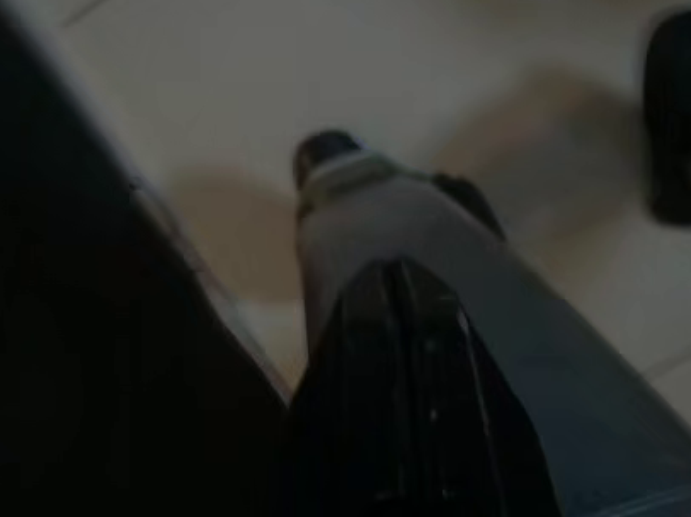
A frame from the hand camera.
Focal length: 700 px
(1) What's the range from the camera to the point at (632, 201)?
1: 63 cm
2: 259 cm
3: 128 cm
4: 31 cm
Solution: 1
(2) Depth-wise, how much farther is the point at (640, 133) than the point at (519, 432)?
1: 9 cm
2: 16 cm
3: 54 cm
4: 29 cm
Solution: 3
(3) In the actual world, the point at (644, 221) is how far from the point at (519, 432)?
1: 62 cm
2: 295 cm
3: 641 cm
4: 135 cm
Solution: 1
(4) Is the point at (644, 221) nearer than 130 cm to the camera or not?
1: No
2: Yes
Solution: 2
